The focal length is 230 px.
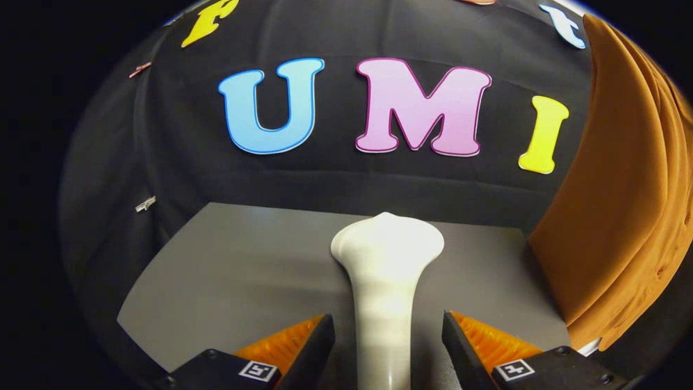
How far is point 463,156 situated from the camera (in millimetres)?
600

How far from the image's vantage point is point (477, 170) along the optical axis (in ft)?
2.03

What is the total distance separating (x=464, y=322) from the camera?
105mm

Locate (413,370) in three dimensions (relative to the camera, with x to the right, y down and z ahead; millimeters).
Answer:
(45, 155, 120)

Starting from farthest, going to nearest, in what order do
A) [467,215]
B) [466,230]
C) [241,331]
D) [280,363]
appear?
[467,215] → [466,230] → [241,331] → [280,363]

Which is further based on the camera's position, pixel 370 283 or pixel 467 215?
pixel 467 215

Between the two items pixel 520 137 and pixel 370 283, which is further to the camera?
pixel 520 137

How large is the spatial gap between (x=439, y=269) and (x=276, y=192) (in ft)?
2.09

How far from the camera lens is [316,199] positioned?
743 millimetres

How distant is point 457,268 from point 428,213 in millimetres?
539

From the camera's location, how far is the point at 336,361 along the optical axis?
13.7cm

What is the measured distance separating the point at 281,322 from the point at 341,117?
22.17 inches

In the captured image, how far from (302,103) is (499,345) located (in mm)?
665

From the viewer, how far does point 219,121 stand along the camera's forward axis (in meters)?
0.61

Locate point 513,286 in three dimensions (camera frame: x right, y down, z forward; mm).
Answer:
(174, 109, 174)

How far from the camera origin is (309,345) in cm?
9.4

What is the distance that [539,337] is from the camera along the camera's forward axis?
0.11 meters
